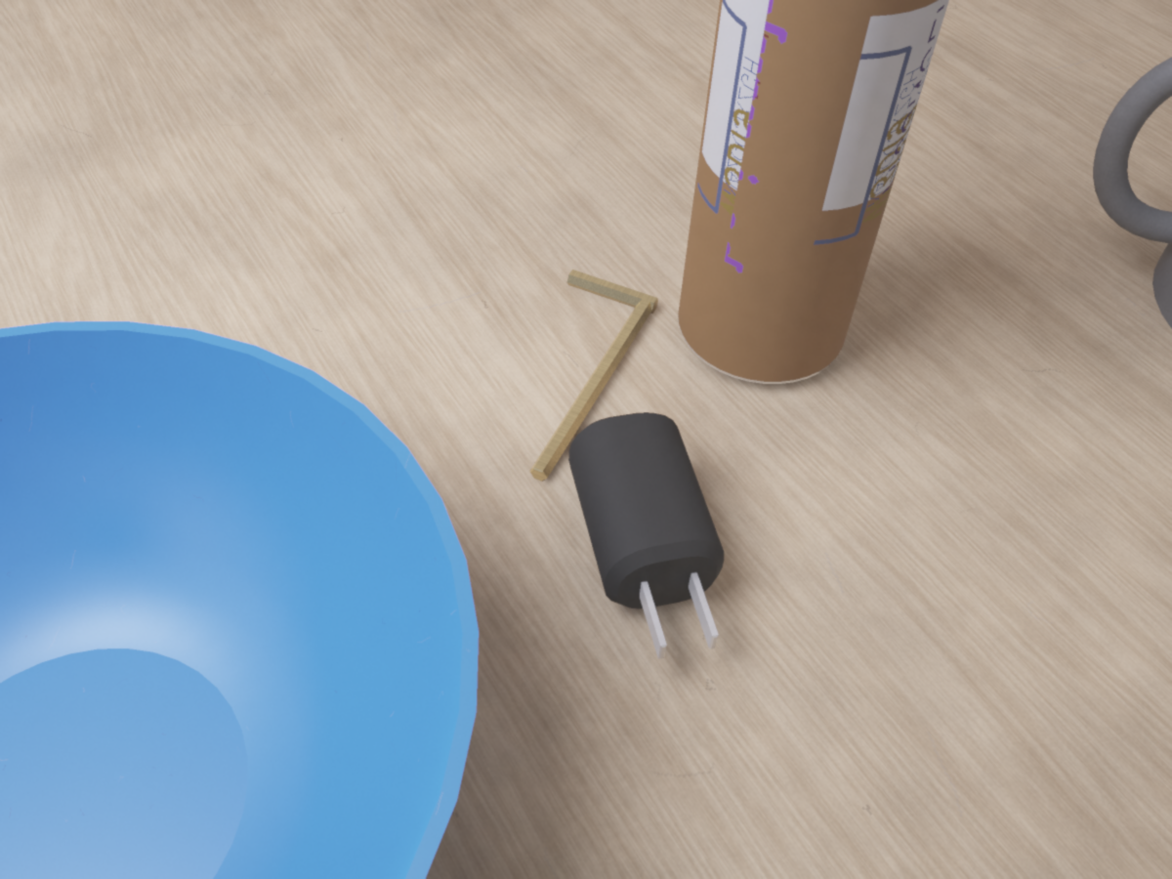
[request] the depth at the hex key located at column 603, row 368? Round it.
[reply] Roughly 32 cm.
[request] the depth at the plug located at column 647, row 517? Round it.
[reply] Roughly 26 cm.
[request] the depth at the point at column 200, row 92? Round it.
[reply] Roughly 42 cm.
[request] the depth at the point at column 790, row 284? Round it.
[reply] Roughly 29 cm.
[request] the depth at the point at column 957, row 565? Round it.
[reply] Roughly 28 cm.
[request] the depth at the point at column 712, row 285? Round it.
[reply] Roughly 30 cm.
